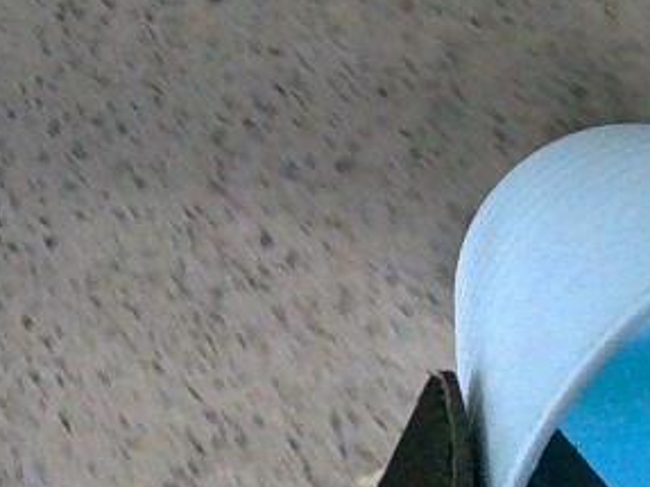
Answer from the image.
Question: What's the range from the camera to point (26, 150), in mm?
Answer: Its depth is about 180 mm.

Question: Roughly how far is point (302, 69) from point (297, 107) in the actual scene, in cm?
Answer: About 0.8 cm apart.

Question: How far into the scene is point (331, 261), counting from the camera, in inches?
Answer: Its depth is about 7.1 in.

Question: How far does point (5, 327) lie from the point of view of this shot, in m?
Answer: Estimated at 0.180 m.

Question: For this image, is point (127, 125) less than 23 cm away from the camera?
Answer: yes

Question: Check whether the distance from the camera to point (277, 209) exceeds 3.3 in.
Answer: yes

